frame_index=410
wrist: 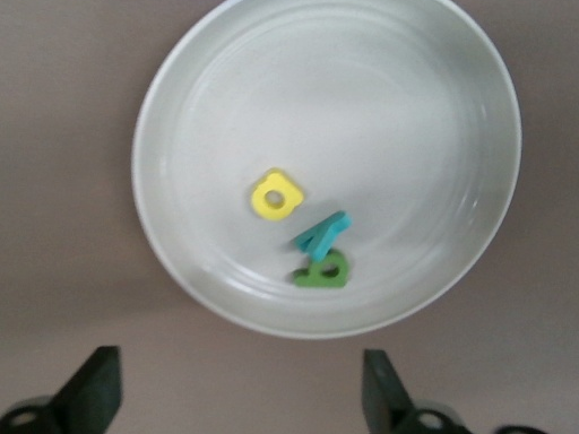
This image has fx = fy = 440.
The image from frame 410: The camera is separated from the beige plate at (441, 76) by 0.22 meters.
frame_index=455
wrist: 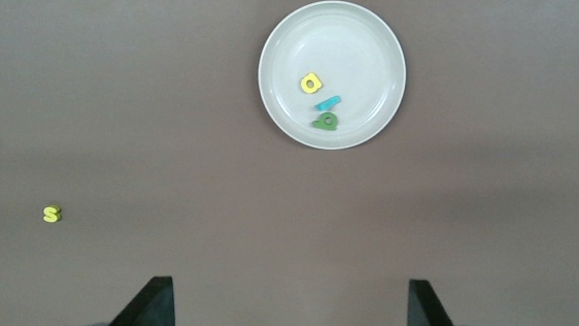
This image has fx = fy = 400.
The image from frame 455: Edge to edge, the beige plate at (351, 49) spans 0.20 meters.
